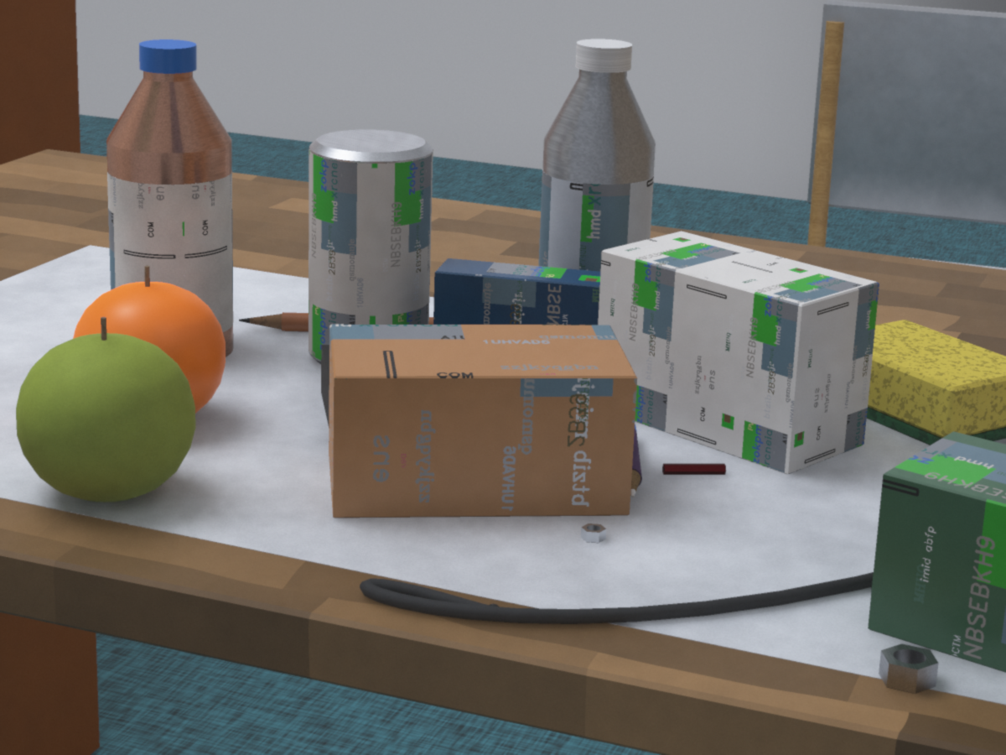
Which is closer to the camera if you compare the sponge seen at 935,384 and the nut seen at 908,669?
the nut
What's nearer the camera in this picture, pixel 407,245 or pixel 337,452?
pixel 337,452
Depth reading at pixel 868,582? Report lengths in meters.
0.859 metres
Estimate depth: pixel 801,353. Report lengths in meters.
0.967 metres
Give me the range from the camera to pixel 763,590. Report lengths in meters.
0.856 metres
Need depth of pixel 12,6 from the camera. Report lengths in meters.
2.174 metres
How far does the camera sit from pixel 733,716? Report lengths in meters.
0.764 metres
